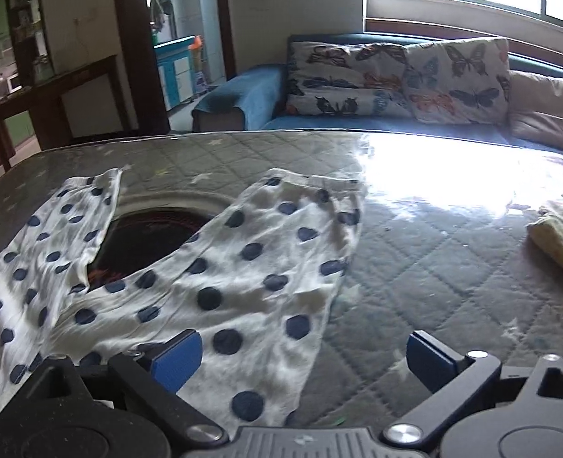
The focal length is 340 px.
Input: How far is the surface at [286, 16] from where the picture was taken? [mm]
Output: The depth is 1701 mm.
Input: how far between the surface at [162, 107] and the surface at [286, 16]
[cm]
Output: It's about 126 cm.
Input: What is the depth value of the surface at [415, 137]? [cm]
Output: It's roughly 48 cm from the lens.
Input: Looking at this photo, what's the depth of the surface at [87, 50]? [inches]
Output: About 81 in from the camera.
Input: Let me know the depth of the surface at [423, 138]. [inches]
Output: That's 19 in.
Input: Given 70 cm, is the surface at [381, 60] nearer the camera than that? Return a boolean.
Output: false
